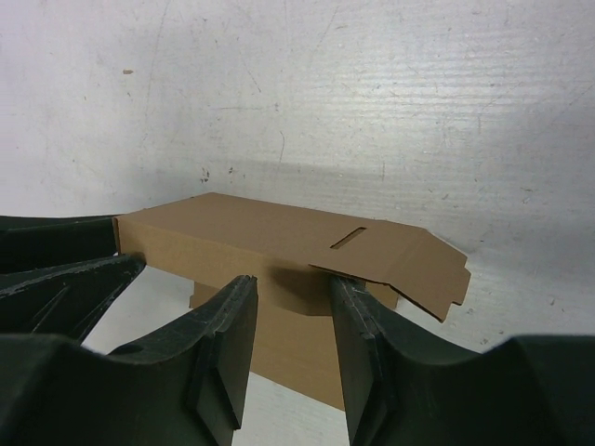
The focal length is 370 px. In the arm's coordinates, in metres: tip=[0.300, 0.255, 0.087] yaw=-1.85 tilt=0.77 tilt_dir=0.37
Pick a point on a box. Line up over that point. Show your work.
Box: at (209, 239)
Where the gripper would land: (298, 260)
Error right in the picture ~ -0.047 m
Error up in the picture ~ 0.002 m
Picture right, in the arm's axes = (cos(yaw), sin(yaw)) = (cos(-1.85), sin(-1.85)) = (-0.276, -0.961)
Picture up, in the arm's axes = (-sin(yaw), cos(yaw)) = (0.961, -0.276)
Move = error right * picture right + error up * picture up = -0.047 * (-0.276, -0.961) + 0.002 * (0.961, -0.276) = (0.015, 0.045) m
Goal = tip + move = (0.300, 0.255) + (0.015, 0.045) = (0.315, 0.300) m
Length of the move = sqrt(0.015**2 + 0.045**2) = 0.047 m
Already lined up (within 0.02 m)? 0.047 >= 0.02, so no
